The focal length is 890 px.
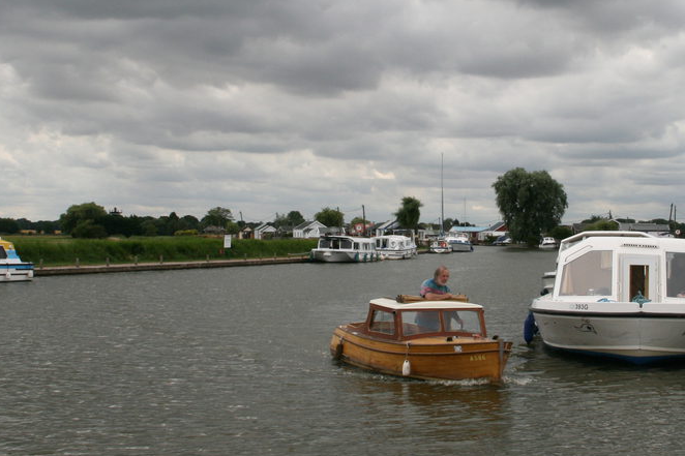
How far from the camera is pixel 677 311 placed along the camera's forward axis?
69.4 ft

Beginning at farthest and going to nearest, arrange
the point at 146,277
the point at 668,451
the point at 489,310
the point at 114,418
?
the point at 146,277, the point at 489,310, the point at 114,418, the point at 668,451

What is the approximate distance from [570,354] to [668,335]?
2.69 meters

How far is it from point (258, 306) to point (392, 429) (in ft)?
90.3

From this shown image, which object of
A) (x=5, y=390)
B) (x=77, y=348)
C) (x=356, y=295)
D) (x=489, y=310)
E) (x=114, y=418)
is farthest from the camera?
(x=356, y=295)

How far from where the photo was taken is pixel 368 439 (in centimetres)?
1462

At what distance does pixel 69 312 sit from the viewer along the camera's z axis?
128 ft

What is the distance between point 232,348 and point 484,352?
9982 mm

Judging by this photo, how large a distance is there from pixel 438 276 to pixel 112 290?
3638 centimetres

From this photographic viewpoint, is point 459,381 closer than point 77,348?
Yes

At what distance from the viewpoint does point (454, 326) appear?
2011cm

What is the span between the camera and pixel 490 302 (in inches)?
1734

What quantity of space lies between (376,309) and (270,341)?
732 cm

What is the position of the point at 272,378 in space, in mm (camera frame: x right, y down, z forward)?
(-1583, 3493, 21045)

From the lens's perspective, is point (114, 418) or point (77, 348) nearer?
point (114, 418)

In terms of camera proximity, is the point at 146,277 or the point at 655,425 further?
the point at 146,277

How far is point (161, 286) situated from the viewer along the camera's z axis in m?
57.1

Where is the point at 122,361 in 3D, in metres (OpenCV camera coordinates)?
(-5.79, 3.53, 24.48)

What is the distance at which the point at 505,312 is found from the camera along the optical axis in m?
37.9

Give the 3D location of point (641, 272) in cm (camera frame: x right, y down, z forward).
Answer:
(805, 121, 2351)

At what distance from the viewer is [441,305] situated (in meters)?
19.8

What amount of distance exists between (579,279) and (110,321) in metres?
19.4

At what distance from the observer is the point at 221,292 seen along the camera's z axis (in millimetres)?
52893
